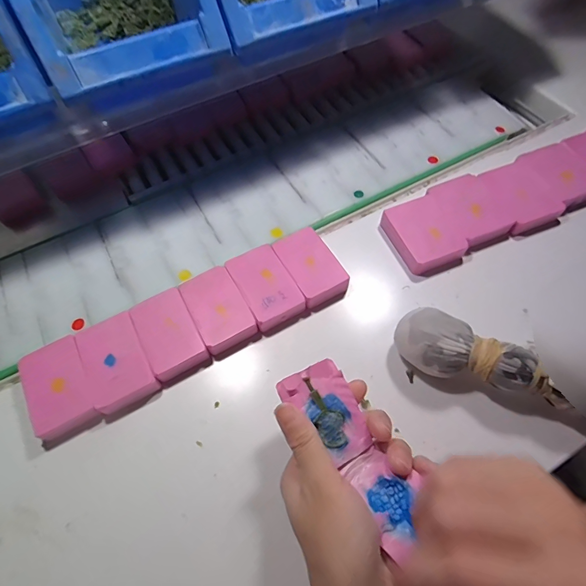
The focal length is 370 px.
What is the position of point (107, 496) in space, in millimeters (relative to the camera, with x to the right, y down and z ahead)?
(-131, 144, 258)

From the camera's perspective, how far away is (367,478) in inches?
8.66

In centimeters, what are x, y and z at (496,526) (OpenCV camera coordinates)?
(8.1, 9.3, 14.6)

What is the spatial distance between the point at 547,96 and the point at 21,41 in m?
0.54

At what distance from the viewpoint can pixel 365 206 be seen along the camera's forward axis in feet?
1.23

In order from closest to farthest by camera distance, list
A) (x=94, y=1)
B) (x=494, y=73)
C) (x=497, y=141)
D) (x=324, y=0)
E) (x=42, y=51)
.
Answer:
(x=42, y=51) → (x=324, y=0) → (x=94, y=1) → (x=497, y=141) → (x=494, y=73)

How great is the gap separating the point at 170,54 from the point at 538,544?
1.120 feet

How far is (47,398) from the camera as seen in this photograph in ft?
0.89

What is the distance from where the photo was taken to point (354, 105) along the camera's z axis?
45.9cm

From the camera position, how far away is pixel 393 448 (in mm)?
217

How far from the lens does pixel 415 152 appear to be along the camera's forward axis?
399 millimetres

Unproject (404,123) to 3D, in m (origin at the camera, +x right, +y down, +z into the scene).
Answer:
(0.129, -0.196, 0.422)

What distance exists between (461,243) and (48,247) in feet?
1.27

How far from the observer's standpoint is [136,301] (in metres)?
0.32

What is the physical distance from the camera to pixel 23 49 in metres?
0.23

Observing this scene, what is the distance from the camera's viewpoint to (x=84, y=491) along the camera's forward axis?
25.9 cm

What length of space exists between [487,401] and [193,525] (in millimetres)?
231

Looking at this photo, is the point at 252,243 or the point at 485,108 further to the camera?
the point at 485,108

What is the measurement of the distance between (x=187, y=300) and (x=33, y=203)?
0.718 feet

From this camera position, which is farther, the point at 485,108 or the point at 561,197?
the point at 485,108

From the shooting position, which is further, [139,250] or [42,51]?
[139,250]

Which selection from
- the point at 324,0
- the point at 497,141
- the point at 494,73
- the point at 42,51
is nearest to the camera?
the point at 42,51

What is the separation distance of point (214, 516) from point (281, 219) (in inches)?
9.97
